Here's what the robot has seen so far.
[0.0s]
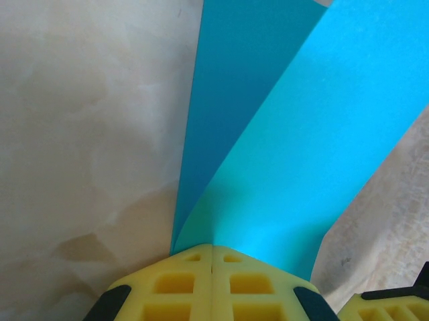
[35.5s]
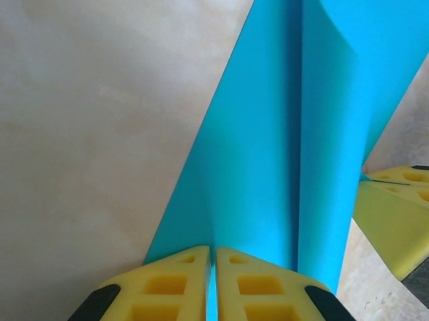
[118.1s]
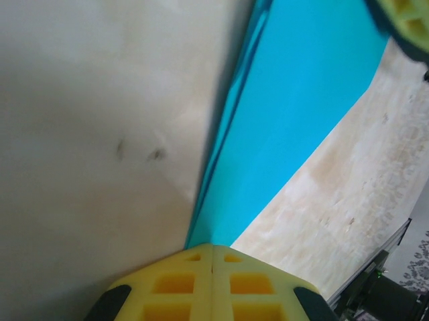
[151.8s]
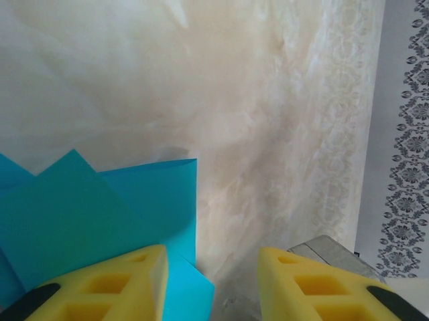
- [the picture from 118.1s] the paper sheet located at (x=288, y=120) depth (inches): 3.8
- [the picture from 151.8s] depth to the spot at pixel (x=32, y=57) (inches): 2.4
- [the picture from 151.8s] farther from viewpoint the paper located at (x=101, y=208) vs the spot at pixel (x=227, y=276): spot at pixel (x=227, y=276)
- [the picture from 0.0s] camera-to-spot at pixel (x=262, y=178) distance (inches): 3.6
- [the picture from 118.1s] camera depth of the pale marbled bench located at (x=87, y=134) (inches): 2.0
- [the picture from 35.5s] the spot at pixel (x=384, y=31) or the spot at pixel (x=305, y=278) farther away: spot at pixel (x=384, y=31)
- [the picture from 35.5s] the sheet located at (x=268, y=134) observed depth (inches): 3.6
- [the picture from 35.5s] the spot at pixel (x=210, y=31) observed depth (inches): 2.7
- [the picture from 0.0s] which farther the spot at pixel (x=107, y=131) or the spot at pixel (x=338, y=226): spot at pixel (x=338, y=226)
